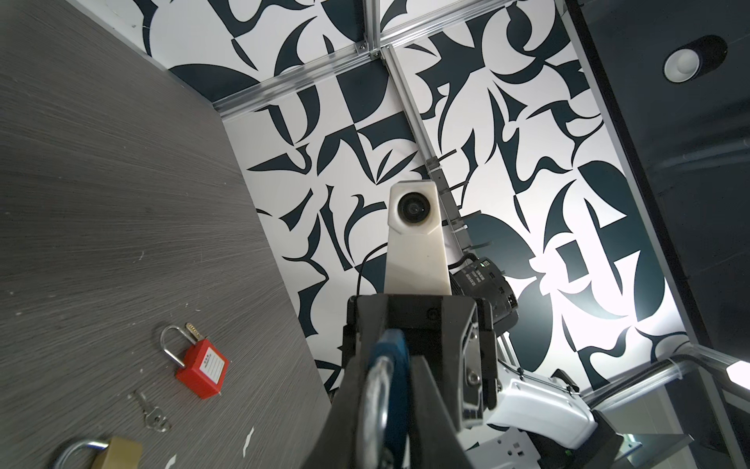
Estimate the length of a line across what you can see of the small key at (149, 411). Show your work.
Real span ≈ 4.3 cm
Edge pixels: (135, 391), (163, 432)
Span in the image = √((163 - 135)² + (432 - 391)²) = 50 px
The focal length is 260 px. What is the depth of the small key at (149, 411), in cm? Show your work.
Distance from the camera = focal length · real span / span in the image = 260 · 4.3 / 50 = 22.4 cm
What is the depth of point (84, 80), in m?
0.301
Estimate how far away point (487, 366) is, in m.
0.165
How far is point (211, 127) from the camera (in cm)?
55.7
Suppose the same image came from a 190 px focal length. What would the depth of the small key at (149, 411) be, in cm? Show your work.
Distance from the camera = focal length · real span / span in the image = 190 · 4.3 / 50 = 16.3 cm
